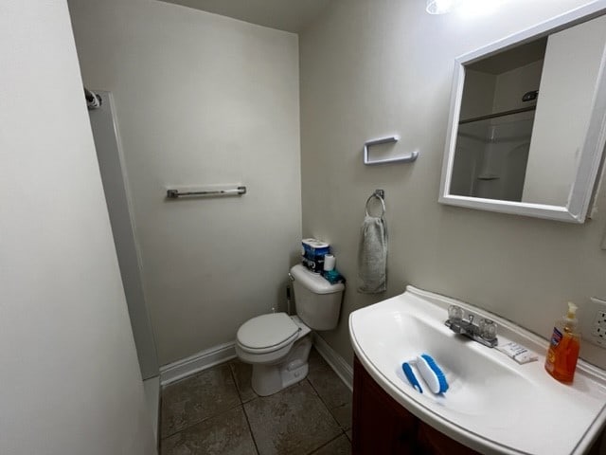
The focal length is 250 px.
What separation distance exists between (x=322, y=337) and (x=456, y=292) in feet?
3.92

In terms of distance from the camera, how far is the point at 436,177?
3.31 ft

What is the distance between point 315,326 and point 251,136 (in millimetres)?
1339

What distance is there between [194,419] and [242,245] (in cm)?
109

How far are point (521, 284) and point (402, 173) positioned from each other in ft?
1.97

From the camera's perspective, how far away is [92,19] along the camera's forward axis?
4.05 ft

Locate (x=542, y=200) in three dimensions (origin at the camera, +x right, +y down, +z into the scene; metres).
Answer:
(0.69, -0.08, 0.72)

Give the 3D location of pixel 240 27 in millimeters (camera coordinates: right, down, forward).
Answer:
(-388, -1228, 1538)

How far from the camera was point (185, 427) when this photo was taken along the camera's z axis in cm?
144

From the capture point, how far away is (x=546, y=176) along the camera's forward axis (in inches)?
28.2

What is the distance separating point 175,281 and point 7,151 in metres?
1.40

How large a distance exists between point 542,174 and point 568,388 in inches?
22.8

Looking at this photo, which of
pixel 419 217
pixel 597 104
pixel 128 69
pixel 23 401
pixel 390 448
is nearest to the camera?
pixel 23 401

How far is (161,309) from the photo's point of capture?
1.66 m

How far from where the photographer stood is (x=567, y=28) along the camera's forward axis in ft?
2.13

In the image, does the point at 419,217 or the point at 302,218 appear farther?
the point at 302,218

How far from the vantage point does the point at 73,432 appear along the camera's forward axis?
0.49 metres

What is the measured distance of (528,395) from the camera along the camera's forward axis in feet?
2.17

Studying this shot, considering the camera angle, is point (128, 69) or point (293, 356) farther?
point (293, 356)

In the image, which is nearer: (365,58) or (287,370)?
(365,58)

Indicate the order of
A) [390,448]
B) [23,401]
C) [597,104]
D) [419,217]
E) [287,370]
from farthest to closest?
1. [287,370]
2. [419,217]
3. [390,448]
4. [597,104]
5. [23,401]

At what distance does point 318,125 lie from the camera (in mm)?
1650

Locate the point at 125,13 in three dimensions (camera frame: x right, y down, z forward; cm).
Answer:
(-91, -110, 129)
